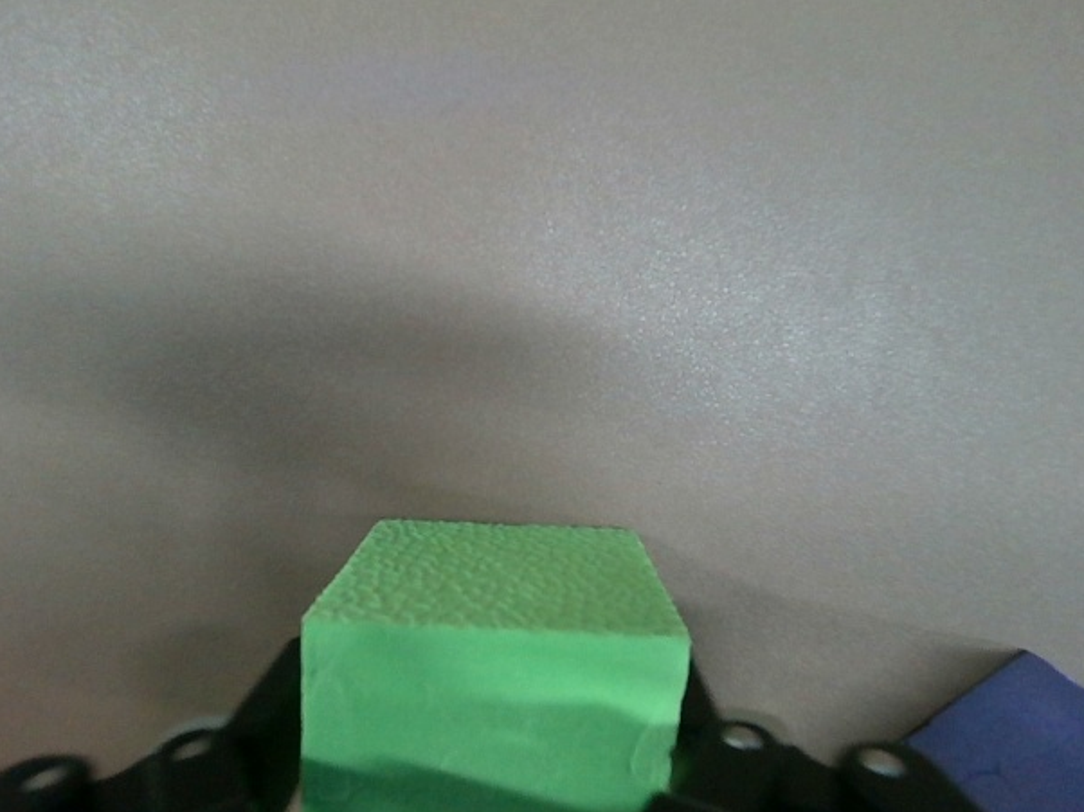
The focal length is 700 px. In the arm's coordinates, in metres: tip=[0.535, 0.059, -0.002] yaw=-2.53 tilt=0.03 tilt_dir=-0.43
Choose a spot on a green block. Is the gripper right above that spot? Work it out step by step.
Green block: at (496, 690)
Where the gripper would land: (487, 656)
Offset right in the picture: about 0.006 m
Offset up in the picture: about 0.022 m (measured in the arm's xy plane; from this camera angle, the point appears below the landing spot)
Picture right, in the arm's axes = (cos(yaw), sin(yaw)) = (cos(-2.53), sin(-2.53)) = (-0.819, -0.574)
Picture up, in the arm's axes = (-sin(yaw), cos(yaw)) = (0.574, -0.819)
Move = offset right * picture right + offset up * picture up = 0.006 * (-0.819, -0.574) + 0.022 * (0.574, -0.819) = (0.008, -0.021) m
Goal = tip + move = (0.535, 0.059) + (0.008, -0.021) = (0.543, 0.038) m
Length of the move = sqrt(0.008^2 + (-0.021)^2) = 0.022 m
Lined up (within 0.02 m)? 0.022 >= 0.02, so no
